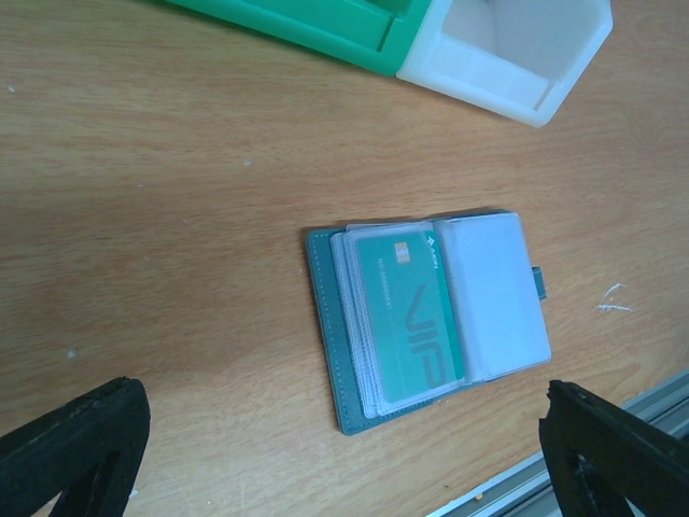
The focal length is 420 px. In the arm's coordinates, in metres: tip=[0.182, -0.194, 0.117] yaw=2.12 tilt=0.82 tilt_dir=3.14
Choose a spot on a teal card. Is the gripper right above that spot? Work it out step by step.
Teal card: pixel (403, 274)
Where the gripper would land: (226, 375)
Offset right in the image ≈ 0.087 m
Offset up in the image ≈ 0.052 m
Image right, in the arm's axes = (cos(yaw), sin(yaw)) = (cos(2.12), sin(2.12)) = (-0.522, 0.853)
Image up, in the arm's axes = (-sin(yaw), cos(yaw)) = (-0.853, -0.522)
Move = offset right * image right + offset up * image up = 0.087 * (-0.522, 0.853) + 0.052 * (-0.853, -0.522) = (-0.090, 0.047) m
New position = tip + move = (0.182, -0.194) + (-0.090, 0.047) = (0.092, -0.147) m
Distance to move = sqrt((-0.090)^2 + 0.047^2) = 0.102 m
Lined up (within 0.02 m)? 0.102 >= 0.02, so no
